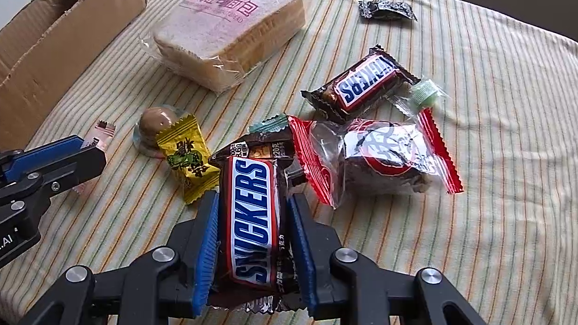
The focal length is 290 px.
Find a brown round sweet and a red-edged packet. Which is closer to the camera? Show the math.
Brown round sweet: at (156, 117), depth ~ 17.3 cm
Red-edged packet: at (359, 158), depth ~ 12.1 cm
Comparison: 12.1 < 17.3
Closer: red-edged packet
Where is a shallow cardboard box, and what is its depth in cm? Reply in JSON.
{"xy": [37, 56], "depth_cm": 18.7}
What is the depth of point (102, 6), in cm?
23.8
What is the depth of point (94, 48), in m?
0.25
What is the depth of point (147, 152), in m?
0.17
